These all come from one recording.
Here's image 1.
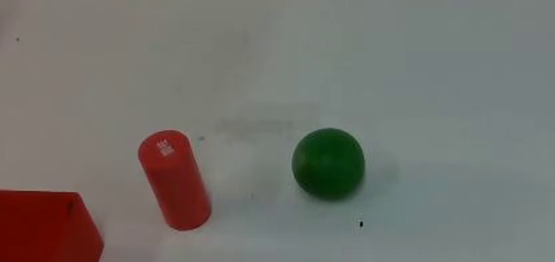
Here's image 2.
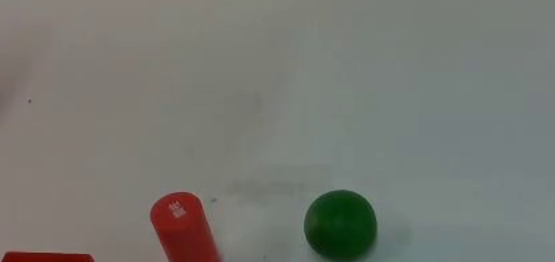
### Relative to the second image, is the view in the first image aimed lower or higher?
Lower

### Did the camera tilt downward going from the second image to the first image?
Yes

